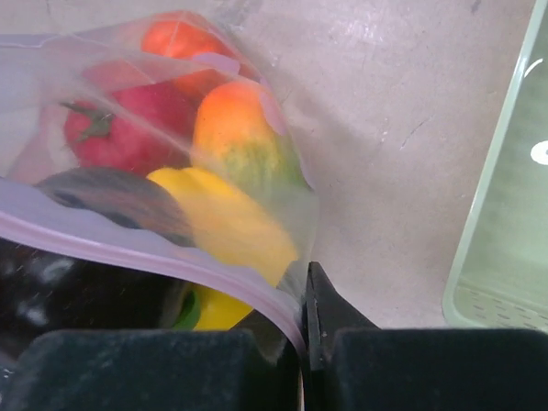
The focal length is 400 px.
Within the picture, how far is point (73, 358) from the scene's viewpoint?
3.4 centimetres

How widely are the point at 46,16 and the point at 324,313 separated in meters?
0.47

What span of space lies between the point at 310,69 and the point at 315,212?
4.52 inches

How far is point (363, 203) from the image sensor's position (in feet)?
1.00

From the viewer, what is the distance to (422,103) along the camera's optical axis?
28.6 cm

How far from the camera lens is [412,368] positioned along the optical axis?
1.22 inches

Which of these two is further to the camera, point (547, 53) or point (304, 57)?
point (304, 57)

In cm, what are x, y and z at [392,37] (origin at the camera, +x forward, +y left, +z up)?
(29.3, -9.0, 12.7)

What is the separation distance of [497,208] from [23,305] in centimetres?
27.3

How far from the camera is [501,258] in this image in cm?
26.5

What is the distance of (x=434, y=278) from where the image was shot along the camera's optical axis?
0.932 feet

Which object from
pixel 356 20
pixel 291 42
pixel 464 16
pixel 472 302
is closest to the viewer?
pixel 472 302

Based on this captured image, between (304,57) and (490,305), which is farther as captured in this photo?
(304,57)

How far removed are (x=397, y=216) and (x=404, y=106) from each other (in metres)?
0.08

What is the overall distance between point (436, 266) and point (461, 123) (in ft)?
0.35

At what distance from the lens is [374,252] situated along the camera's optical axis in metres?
0.30

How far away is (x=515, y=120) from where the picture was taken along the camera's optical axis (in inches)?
10.28

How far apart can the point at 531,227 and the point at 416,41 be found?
0.515 feet

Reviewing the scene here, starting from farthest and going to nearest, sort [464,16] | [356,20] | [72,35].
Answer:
[72,35] > [356,20] > [464,16]

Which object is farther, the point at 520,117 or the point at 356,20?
the point at 356,20

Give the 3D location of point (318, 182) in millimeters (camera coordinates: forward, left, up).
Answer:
(317, -37, 19)

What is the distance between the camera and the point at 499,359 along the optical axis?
1.21 inches

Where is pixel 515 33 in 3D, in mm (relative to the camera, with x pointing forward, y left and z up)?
(261, -168, 120)
